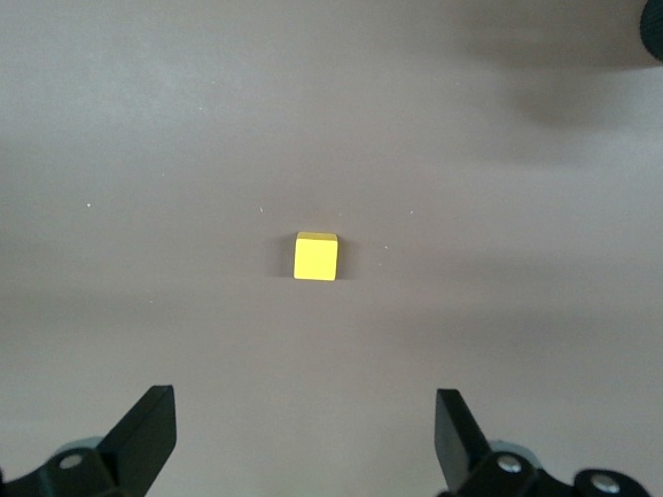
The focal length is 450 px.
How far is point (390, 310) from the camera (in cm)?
59.8
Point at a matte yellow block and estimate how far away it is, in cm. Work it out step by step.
Location: (317, 248)
Opposite edges: (294, 255), (336, 257)
Span in pixels = √((336 - 294)² + (257 - 255)²) = 42 px
Real span ≈ 4.9 cm
Distance from the camera = focal length · real span / span in pixels = 450 · 4.9 / 42 = 52.5 cm
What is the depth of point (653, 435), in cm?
63.7
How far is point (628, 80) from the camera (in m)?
0.54
